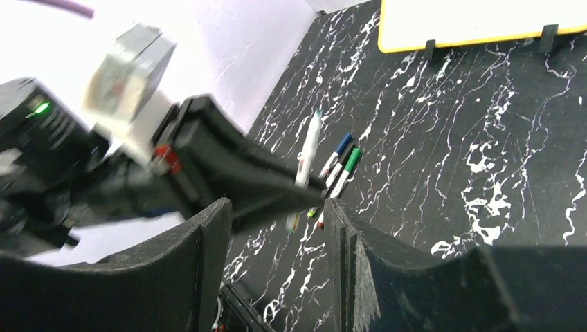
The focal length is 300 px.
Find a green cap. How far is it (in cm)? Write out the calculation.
Pixel: (355, 153)
Endpoints: (347, 171), (358, 148)
Span in the image = √((358 - 347)² + (171 - 148)²) = 25 px
Physical span ≈ 4.1 cm
Depth = focal length · physical span / span in the image = 300 · 4.1 / 25 = 49.2 cm
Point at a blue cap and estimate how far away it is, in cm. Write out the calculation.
Pixel: (347, 137)
Endpoints: (337, 153), (350, 133)
Span in the image = √((350 - 337)² + (153 - 133)²) = 24 px
Physical span ≈ 4.1 cm
Depth = focal length · physical span / span in the image = 300 · 4.1 / 24 = 51.2 cm
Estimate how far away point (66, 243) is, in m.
0.24
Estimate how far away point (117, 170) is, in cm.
21.9
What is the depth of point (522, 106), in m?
0.35
